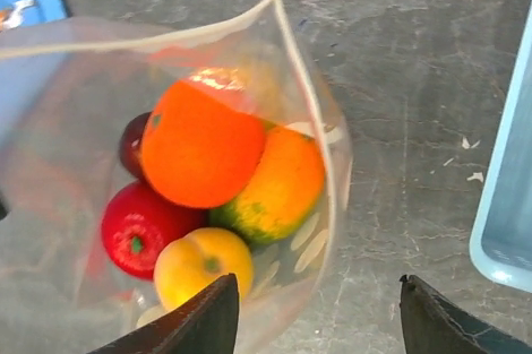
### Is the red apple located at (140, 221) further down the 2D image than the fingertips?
No

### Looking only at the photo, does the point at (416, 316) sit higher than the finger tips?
No

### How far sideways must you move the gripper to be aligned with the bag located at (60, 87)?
Left: 0.230 m

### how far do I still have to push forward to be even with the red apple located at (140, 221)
0.111 m

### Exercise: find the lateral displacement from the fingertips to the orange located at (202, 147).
Left: 0.063 m

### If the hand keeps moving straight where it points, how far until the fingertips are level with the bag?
0.263 m

